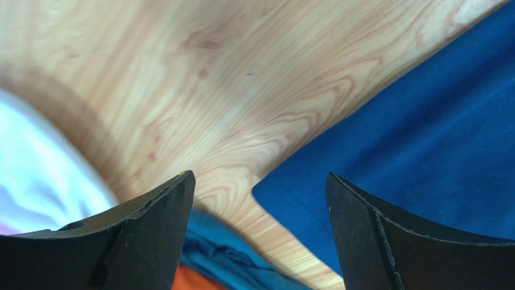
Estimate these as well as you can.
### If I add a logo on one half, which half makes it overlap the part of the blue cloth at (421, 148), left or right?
right

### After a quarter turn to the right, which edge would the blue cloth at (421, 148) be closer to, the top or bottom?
bottom

